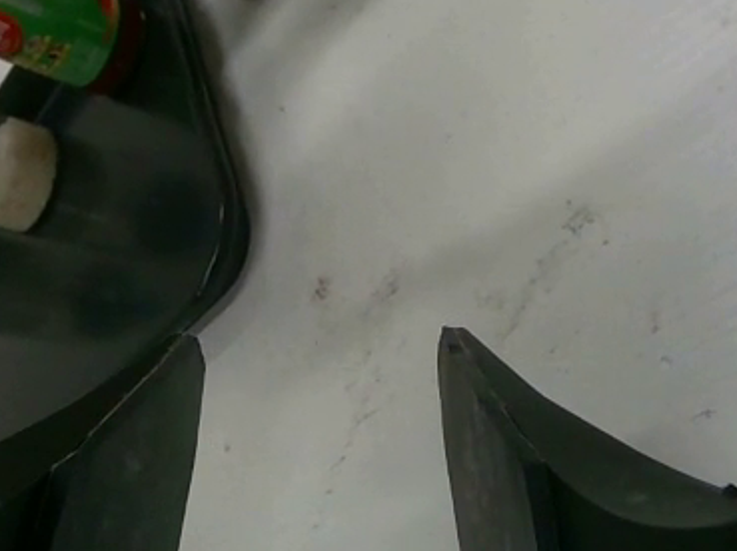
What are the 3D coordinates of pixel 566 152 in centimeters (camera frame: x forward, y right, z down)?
(21.6, 5.4, -3.4)

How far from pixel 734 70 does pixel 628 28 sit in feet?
0.107

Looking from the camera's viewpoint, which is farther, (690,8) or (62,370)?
(62,370)

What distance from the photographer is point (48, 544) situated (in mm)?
72

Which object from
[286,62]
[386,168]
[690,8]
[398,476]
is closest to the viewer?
[690,8]

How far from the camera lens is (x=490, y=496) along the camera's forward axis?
0.312 feet

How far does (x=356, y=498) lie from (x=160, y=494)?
14.0cm

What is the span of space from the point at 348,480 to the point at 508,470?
0.563ft

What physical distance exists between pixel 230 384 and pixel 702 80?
0.192 metres

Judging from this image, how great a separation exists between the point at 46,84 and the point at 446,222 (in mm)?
319

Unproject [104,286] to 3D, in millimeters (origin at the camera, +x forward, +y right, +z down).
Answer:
(374, -127, 5)

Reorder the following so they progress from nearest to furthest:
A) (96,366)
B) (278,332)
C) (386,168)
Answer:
(386,168), (278,332), (96,366)

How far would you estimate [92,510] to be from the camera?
0.276ft

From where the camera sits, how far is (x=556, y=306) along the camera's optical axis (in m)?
0.211

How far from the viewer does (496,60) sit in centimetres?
23.8

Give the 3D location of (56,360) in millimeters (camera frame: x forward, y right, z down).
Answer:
(394, -158, 43)

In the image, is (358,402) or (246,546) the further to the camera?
(246,546)

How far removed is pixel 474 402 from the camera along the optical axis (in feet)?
0.346

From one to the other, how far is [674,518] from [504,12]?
20.3 cm

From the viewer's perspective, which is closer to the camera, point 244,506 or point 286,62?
point 244,506

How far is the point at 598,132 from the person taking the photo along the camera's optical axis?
0.211 metres

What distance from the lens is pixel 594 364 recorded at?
20.0 cm

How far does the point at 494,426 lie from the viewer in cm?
9.6
